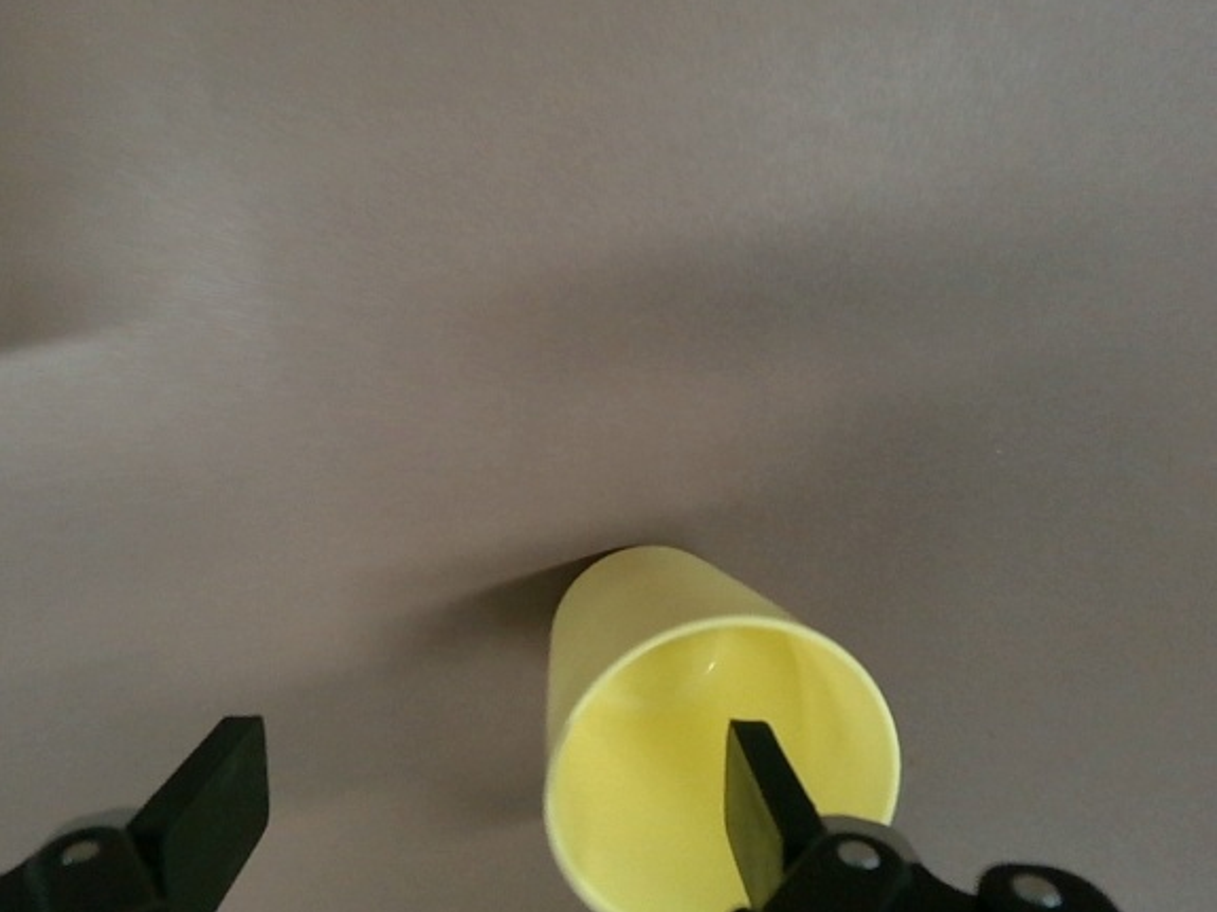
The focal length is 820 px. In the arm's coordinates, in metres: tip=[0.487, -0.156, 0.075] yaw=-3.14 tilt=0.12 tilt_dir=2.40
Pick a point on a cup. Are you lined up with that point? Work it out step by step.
Cup: pixel (640, 769)
Where the gripper would land: (487, 625)
Error right in the picture ≈ 0.039 m
Error up in the picture ≈ -0.029 m
Picture right, in the arm's axes = (cos(yaw), sin(yaw)) = (cos(-3.14), sin(-3.14)) = (-1.000, -0.002)
Picture up, in the arm's axes = (-sin(yaw), cos(yaw)) = (0.002, -1.000)
Move = error right × picture right + error up × picture up = 0.039 × (-1.000, -0.002) + (-0.029) × (0.002, -1.000) = (-0.039, 0.029) m
New position = tip + move = (0.487, -0.156) + (-0.039, 0.029) = (0.448, -0.127) m
Distance to move = √((-0.039)² + 0.029²) = 0.049 m
Lined up (within 0.02 m)? 0.049 ≥ 0.02, so no
